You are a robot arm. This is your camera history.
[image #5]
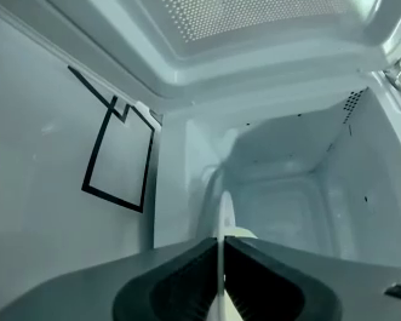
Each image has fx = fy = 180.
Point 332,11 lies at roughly 74 millimeters from the camera.
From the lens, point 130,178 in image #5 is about 159 millimeters away.
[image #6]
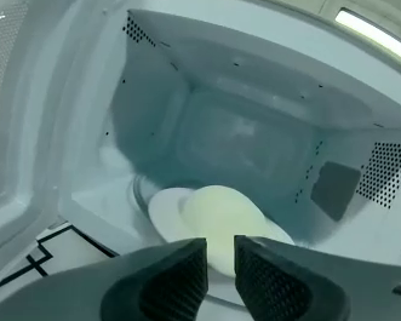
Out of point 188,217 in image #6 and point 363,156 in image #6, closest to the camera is point 188,217 in image #6.
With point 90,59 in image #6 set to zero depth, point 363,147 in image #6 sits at 55 millimeters.
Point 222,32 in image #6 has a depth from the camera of 119 millimeters.
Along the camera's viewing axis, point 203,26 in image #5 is 95 millimeters out.
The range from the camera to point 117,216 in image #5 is 136 millimeters.
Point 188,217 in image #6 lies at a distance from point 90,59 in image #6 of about 150 millimeters.
